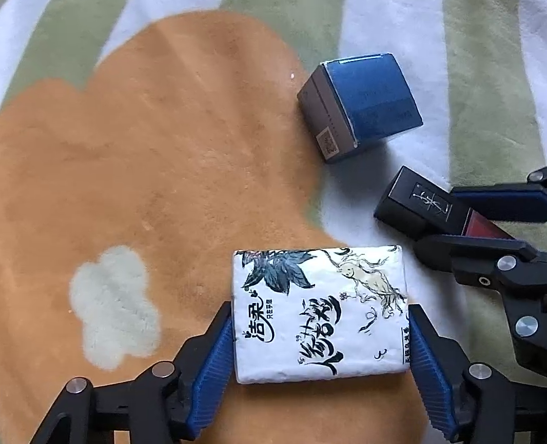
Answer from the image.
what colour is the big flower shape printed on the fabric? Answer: the big flower shape is orange-brown.
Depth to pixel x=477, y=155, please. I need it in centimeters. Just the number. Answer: 13.2
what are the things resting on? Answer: a patterned cloth with stripes
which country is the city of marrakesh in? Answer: morocco
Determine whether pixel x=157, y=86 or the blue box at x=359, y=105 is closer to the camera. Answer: blue box at x=359, y=105
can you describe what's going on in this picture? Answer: a black and blue gripper is closed around a small white pack with black writing and drawings on it. a small blue box and a little dark box sit nearby, with another black and blue gripper at the right edge by the dark one. everything is over a patterned cloth.
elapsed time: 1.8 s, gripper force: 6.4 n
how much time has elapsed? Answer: 1.8 s have elapsed.
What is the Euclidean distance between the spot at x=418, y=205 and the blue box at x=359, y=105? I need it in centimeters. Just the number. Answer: 4.6
